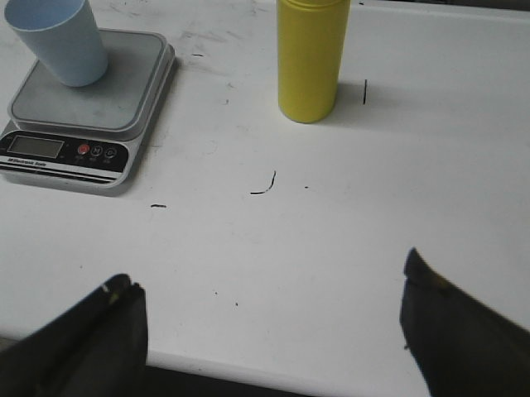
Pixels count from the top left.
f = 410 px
Pointing the TCP at the cup @ column 58, row 29 means moving it in the image up.
Along the gripper's pointing direction, the cup @ column 58, row 29 lies ahead of the fingertips by 12 inches.
The lateral move that lines the hand up with the cup @ column 58, row 29 is 7 inches left.
